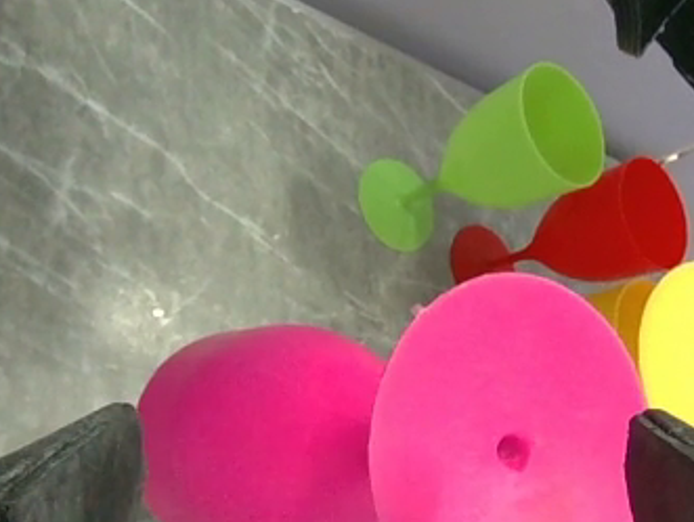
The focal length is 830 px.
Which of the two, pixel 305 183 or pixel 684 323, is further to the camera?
pixel 305 183

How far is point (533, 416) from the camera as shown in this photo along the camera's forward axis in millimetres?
175

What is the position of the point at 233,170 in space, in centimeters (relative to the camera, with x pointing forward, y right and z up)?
(56.2, -7.4, 5.9)

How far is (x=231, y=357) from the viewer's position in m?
0.257

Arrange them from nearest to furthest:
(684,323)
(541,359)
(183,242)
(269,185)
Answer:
(541,359), (684,323), (183,242), (269,185)

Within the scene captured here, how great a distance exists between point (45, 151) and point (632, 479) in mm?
429

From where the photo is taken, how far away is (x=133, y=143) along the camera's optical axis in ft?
1.717

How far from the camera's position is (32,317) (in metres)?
0.457

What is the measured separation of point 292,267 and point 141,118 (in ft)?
0.442

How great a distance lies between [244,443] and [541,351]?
0.098m

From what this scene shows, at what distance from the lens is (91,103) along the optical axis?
1.688 ft

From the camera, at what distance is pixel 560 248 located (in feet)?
1.925

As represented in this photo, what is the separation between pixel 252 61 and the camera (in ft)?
1.958

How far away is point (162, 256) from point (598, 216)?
28.6cm

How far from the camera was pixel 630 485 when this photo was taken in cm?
13.3

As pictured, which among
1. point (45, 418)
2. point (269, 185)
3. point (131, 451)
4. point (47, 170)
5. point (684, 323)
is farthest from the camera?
point (269, 185)

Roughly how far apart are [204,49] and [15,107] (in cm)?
14.0

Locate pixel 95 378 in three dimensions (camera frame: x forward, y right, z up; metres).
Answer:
(0.468, -0.139, -0.066)

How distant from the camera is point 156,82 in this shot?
545 millimetres

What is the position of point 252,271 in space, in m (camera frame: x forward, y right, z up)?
(0.550, -0.061, -0.008)

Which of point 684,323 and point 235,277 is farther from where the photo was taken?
point 235,277

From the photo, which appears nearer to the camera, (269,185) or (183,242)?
(183,242)

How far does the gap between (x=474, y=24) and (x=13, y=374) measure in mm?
465
